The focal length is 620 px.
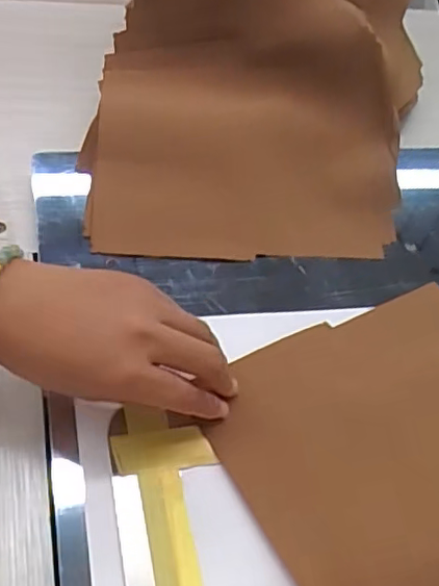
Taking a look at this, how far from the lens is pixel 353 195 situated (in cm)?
50.4

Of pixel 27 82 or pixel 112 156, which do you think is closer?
pixel 112 156

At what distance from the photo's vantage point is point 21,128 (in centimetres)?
54.2

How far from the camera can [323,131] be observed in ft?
1.704

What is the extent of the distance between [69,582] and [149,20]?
1.477ft

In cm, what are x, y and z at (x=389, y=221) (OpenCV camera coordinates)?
(13.4, -5.7, 49.7)

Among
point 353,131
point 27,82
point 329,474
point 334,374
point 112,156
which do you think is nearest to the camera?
point 329,474

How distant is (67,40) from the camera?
0.645 metres

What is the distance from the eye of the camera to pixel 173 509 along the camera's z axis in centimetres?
34.0

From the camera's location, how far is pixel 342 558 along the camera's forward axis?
346mm

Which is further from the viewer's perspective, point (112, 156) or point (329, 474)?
point (112, 156)

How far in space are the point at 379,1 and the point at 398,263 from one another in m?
0.302

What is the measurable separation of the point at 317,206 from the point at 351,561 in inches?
10.24

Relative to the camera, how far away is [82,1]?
2.256ft

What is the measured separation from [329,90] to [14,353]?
0.353 meters

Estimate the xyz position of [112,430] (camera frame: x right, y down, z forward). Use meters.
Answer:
(-0.062, 0.079, 0.360)

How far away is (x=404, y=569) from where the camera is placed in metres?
0.348

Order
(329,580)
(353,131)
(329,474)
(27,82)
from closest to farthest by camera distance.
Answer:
(329,580)
(329,474)
(353,131)
(27,82)

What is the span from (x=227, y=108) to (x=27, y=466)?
0.316 meters

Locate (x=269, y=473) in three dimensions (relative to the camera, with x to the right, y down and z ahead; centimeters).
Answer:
(2.9, 10.3, 36.4)

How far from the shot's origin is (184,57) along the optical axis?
526 mm

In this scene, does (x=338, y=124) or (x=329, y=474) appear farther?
(x=338, y=124)

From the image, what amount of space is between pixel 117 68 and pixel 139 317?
1.001ft
